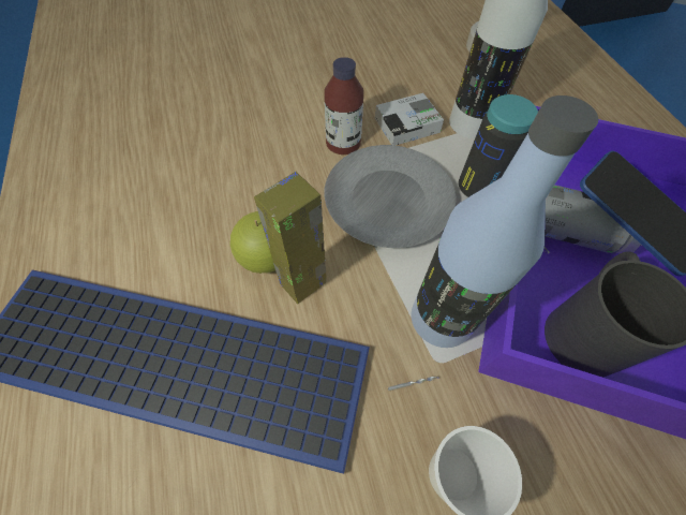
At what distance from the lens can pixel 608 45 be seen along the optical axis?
1.918 metres

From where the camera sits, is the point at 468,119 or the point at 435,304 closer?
the point at 435,304

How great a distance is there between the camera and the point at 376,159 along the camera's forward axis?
58.6cm

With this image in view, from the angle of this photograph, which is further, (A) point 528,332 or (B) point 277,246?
(A) point 528,332

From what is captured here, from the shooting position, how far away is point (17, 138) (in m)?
0.619

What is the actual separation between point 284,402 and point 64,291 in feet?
0.996

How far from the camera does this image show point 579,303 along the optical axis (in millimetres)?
393

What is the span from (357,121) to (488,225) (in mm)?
345

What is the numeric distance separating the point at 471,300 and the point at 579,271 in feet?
0.834

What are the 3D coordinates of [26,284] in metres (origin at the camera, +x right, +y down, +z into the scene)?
(-0.387, 0.033, 0.470)

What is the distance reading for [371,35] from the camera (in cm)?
77.1

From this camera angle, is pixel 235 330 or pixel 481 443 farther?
pixel 235 330

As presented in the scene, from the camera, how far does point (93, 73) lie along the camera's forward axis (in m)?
0.704

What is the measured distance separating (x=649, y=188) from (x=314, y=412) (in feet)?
1.546

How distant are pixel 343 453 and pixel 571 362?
0.267 metres

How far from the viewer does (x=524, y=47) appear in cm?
49.8

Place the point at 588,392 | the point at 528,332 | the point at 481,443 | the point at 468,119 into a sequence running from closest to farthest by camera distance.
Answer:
the point at 481,443 < the point at 588,392 < the point at 528,332 < the point at 468,119

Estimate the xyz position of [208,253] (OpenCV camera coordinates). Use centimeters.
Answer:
(-18.0, -0.5, 51.4)

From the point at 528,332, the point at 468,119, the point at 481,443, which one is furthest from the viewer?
the point at 468,119

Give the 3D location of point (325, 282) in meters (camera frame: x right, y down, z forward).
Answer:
(-0.023, 0.032, 0.491)

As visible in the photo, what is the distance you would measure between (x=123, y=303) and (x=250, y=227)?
0.177m

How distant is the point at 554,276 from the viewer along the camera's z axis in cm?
49.6

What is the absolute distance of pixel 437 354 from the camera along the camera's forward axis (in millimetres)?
447
